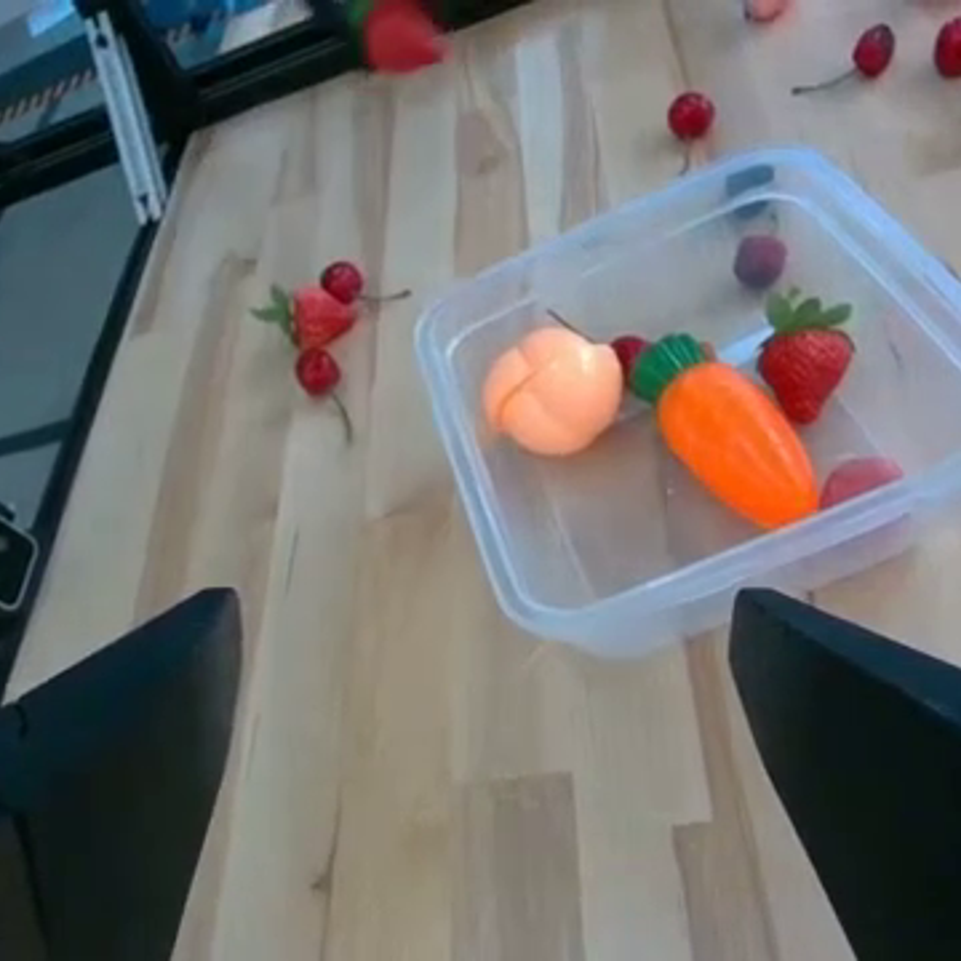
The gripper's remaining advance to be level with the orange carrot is 190 millimetres.
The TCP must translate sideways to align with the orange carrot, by 96 millimetres to the right.
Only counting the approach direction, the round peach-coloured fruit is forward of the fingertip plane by 231 millimetres.
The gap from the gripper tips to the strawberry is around 252 millimetres.
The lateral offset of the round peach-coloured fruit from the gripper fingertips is 37 millimetres to the right.
